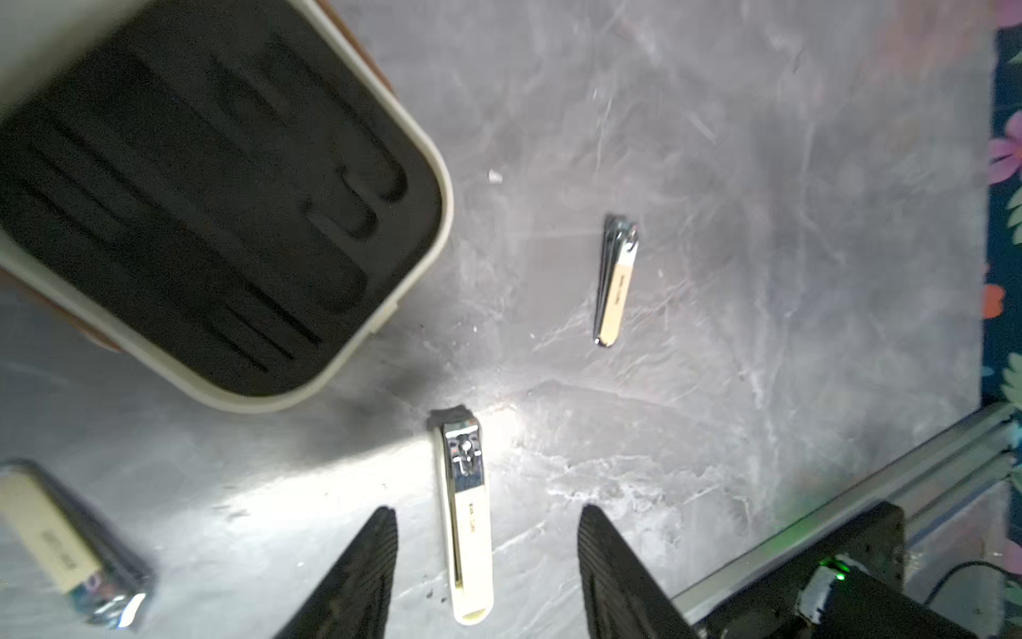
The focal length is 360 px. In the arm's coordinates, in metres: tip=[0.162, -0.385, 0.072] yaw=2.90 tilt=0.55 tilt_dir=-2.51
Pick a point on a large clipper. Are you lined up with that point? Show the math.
Large clipper: pixel (468, 514)
Spot straight below the gripper: (448, 448)
Error right in the picture ≈ 0.008 m
Error up in the picture ≈ -0.027 m
Picture right, in the arm's axes = (cos(yaw), sin(yaw)) = (cos(2.90), sin(2.90)) = (-0.971, 0.239)
Picture up, in the arm's axes = (-sin(yaw), cos(yaw)) = (-0.239, -0.971)
Move = error right × picture right + error up × picture up = 0.008 × (-0.971, 0.239) + (-0.027) × (-0.239, -0.971) = (-0.001, 0.028) m
New position = tip + move = (0.162, -0.385) + (-0.001, 0.028) = (0.161, -0.357) m
Distance to move = √((-0.001)² + 0.028²) = 0.028 m
Lined up (within 0.02 m)? 0.028 ≥ 0.02, so no
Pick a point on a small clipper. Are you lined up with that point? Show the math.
Small clipper: pixel (616, 281)
Spot straight below the gripper: (448, 448)
Error right in the picture ≈ 0.082 m
Error up in the picture ≈ 0.064 m
Picture right, in the arm's axes = (cos(yaw), sin(yaw)) = (cos(2.90), sin(2.90)) = (-0.971, 0.239)
Picture up, in the arm's axes = (-sin(yaw), cos(yaw)) = (-0.239, -0.971)
Move = error right × picture right + error up × picture up = 0.082 × (-0.971, 0.239) + 0.064 × (-0.239, -0.971) = (-0.095, -0.043) m
New position = tip + move = (0.162, -0.385) + (-0.095, -0.043) = (0.067, -0.428) m
Distance to move = √((-0.095)² + (-0.043)²) = 0.104 m
Lined up (within 0.02 m)? 0.104 ≥ 0.02, so no
